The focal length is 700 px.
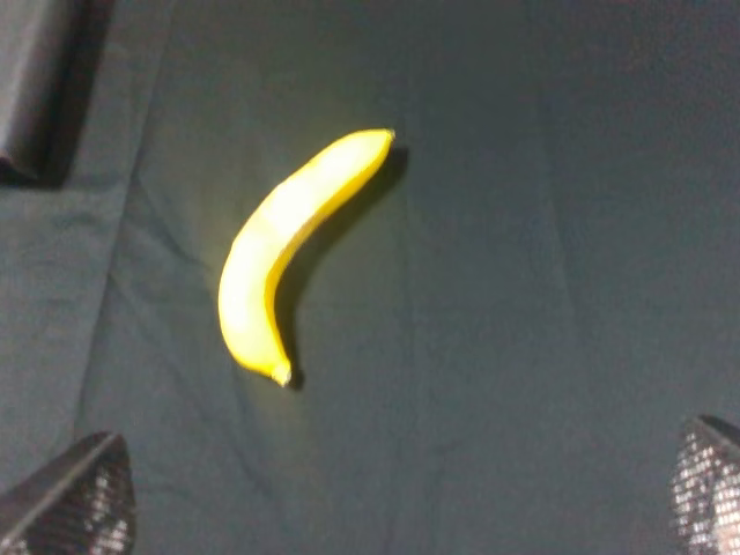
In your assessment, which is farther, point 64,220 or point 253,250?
point 64,220

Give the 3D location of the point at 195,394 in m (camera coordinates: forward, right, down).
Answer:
(0.437, -0.109, 0.072)

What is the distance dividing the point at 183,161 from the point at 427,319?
0.211 m

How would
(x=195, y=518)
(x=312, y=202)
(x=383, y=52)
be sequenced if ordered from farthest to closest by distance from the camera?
(x=383, y=52), (x=312, y=202), (x=195, y=518)

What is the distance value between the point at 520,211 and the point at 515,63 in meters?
0.124

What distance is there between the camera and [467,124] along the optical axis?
0.504m

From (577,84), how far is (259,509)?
1.182ft

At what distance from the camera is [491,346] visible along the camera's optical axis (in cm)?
43.7

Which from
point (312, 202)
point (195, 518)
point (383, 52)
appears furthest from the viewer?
point (383, 52)

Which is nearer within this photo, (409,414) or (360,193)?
(409,414)

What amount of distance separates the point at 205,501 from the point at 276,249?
0.155 metres

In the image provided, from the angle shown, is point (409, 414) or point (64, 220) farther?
point (64, 220)

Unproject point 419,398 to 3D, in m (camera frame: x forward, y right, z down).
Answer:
(0.429, 0.029, 0.073)

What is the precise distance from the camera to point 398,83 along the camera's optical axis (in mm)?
523

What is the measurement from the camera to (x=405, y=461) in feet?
1.360

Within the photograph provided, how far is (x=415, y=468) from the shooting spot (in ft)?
1.353

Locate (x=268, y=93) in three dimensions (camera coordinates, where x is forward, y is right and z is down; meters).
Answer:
(0.526, -0.077, -0.138)

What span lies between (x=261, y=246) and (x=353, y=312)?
7.2 centimetres

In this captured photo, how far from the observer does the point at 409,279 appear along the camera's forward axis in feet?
1.508

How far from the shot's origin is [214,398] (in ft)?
1.430

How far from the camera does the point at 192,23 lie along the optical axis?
21.88 inches

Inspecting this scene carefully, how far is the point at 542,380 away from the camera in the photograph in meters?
0.426

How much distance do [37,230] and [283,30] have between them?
23.4 cm
